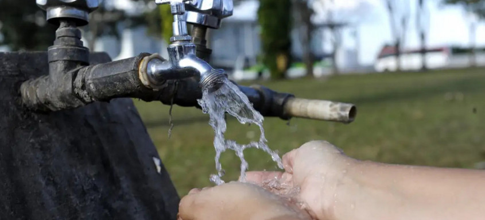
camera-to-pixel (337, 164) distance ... 826 mm
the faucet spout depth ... 845 mm
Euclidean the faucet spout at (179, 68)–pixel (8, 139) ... 220 mm
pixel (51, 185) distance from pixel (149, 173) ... 147 mm
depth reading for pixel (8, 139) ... 937 mm
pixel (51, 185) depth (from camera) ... 947 mm
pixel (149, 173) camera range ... 1061 mm
